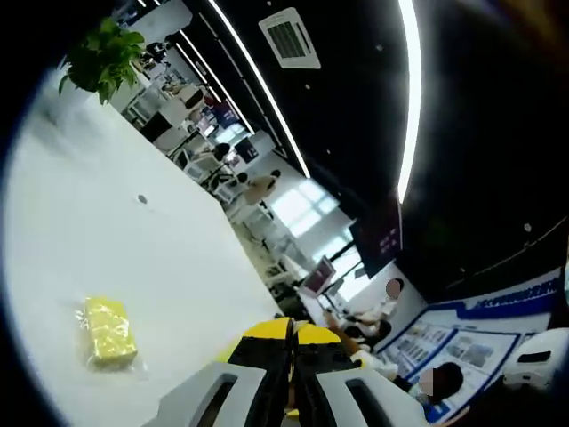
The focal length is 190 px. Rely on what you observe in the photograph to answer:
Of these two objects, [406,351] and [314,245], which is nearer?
[406,351]

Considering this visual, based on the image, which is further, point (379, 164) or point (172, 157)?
point (379, 164)

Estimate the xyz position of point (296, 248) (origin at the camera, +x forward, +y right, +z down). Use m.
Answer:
(4.635, 0.061, 0.373)

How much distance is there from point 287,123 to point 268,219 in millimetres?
2504

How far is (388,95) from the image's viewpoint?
5.143ft

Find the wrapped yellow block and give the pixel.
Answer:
(109, 332)

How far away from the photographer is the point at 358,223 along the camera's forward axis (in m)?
0.864

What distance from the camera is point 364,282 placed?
13.943ft

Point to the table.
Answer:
(134,248)

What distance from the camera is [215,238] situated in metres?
0.802

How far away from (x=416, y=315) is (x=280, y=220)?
430.0 centimetres

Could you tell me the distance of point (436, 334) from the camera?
74.74 inches

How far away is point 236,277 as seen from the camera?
73.2cm

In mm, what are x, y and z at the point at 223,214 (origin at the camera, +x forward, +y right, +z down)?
(1197, -472, -125)

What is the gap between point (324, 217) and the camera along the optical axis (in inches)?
200.07

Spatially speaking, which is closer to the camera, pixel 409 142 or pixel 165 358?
pixel 165 358

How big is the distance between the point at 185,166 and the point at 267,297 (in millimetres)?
2231

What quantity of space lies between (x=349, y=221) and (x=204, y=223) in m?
4.543

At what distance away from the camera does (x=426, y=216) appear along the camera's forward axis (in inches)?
100.16
